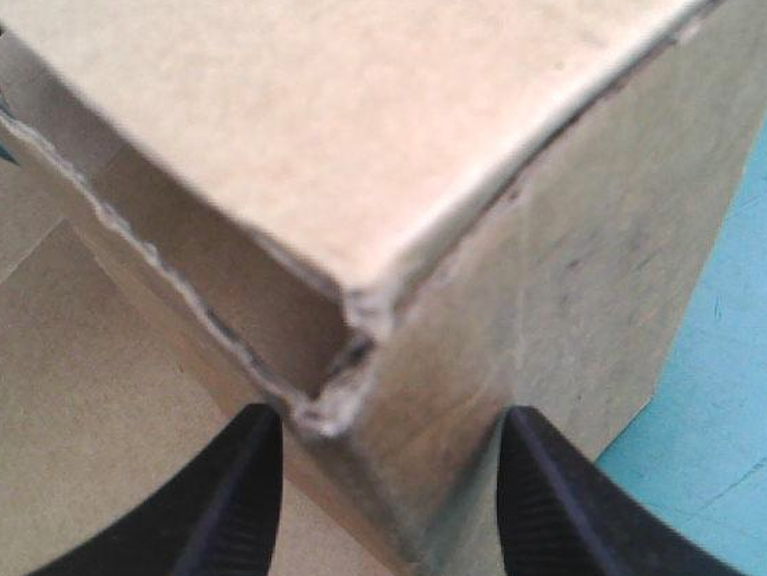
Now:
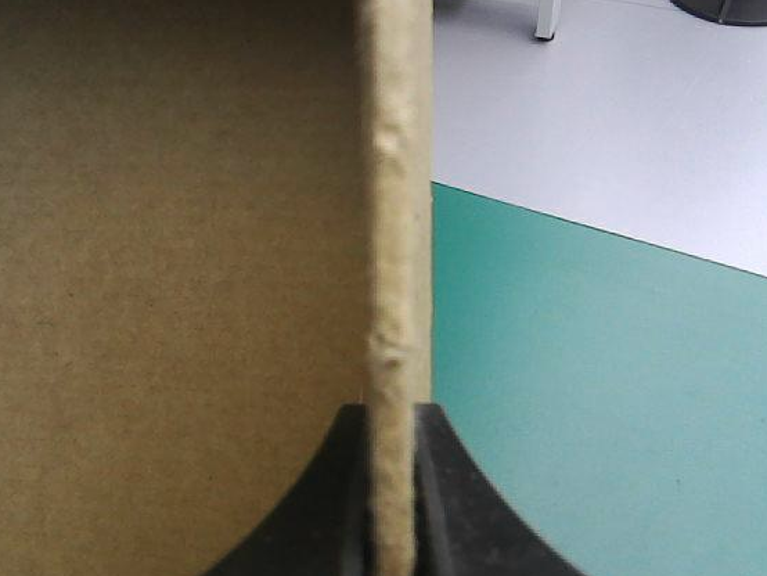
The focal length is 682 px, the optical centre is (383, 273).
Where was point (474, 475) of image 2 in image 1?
on the gripper
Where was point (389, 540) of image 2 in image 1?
moved
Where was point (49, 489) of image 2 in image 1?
out of view
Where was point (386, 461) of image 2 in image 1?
moved
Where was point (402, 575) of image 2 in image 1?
moved
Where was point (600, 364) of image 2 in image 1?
out of view
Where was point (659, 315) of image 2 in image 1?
out of view
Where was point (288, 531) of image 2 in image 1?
on the gripper
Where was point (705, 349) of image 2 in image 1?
out of view
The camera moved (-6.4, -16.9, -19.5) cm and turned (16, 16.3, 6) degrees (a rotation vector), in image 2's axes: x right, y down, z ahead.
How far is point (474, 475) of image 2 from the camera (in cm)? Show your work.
In image 1: it moves with the camera, so can't triangulate
Depth by eye ≈ 9.3 cm
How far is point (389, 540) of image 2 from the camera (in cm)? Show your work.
In image 1: it moved, so can't triangulate
Depth by eye ≈ 8.6 cm
